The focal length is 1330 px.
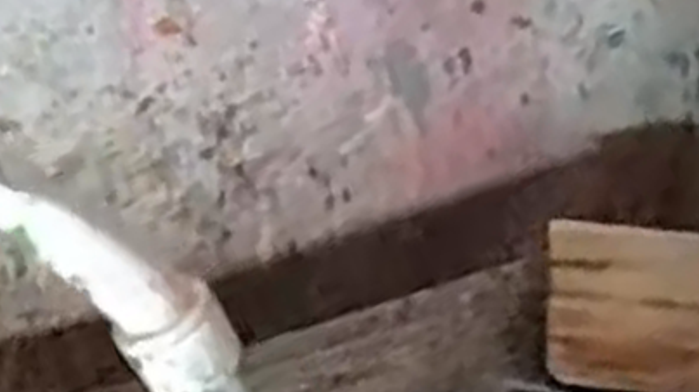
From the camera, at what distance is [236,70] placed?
590mm

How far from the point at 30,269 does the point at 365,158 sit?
175 mm

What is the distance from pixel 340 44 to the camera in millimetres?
607

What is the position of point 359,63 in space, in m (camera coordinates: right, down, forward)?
(0.005, -0.062, 0.622)

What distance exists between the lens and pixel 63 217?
0.941 ft

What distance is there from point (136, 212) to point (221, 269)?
0.229 feet

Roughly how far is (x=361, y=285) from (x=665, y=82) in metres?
0.206

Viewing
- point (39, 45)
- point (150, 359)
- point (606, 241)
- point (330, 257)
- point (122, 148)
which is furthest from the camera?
point (330, 257)

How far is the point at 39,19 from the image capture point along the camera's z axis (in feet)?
1.702

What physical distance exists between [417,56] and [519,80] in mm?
73

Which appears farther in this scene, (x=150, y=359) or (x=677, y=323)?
(x=677, y=323)

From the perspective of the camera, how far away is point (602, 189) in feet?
2.721

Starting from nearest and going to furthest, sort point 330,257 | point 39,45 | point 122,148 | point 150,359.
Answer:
point 150,359 < point 39,45 < point 122,148 < point 330,257

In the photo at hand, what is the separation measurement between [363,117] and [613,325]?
0.154m

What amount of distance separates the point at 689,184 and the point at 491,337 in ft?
0.777

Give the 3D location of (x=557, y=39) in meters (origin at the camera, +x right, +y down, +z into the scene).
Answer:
(0.105, -0.080, 0.680)

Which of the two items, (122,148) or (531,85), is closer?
(122,148)

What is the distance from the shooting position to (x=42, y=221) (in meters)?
0.286

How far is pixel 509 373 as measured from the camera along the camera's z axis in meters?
0.617

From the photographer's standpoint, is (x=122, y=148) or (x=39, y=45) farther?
(x=122, y=148)

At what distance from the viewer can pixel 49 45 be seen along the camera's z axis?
20.86 inches

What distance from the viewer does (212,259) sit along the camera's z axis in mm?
661

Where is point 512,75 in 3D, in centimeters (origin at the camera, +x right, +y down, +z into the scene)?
(8.3, -6.2, 68.5)
